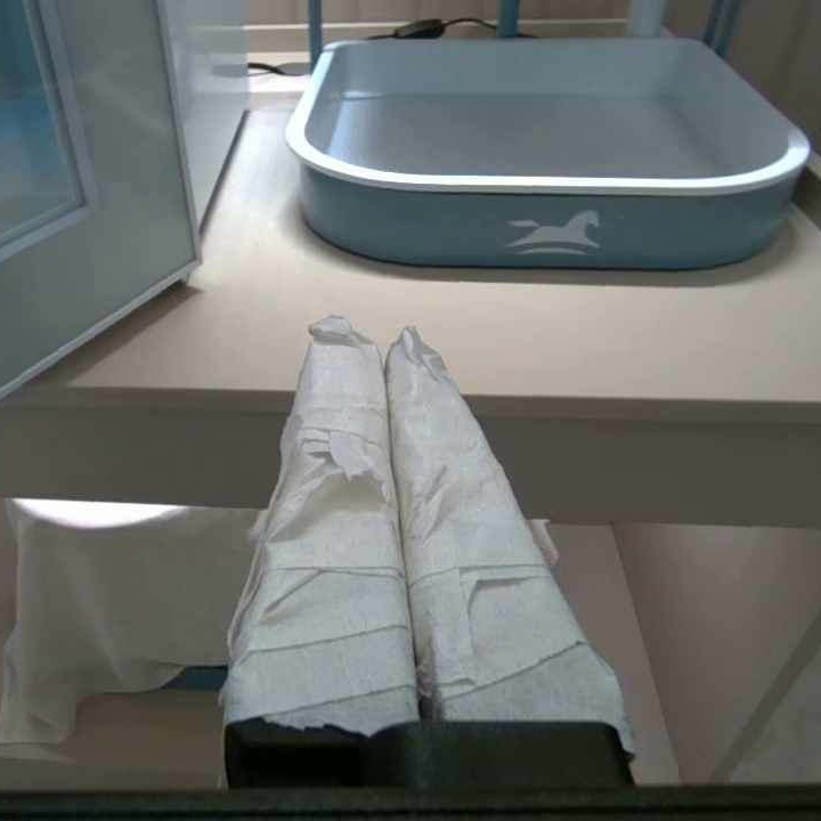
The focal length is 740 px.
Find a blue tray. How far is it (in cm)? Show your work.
Position in the image: (553, 216)
Opposite edges: (292, 152), (810, 152)
Size in the image = 810 − 292 = 518 px
Physical size ≈ 33.4 cm
Distance from the camera = focal length × physical size ÷ size in the image = 740 × 33.4 ÷ 518 = 47.7 cm
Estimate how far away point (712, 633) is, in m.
0.666
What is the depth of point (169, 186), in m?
0.437
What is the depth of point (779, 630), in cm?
55.8
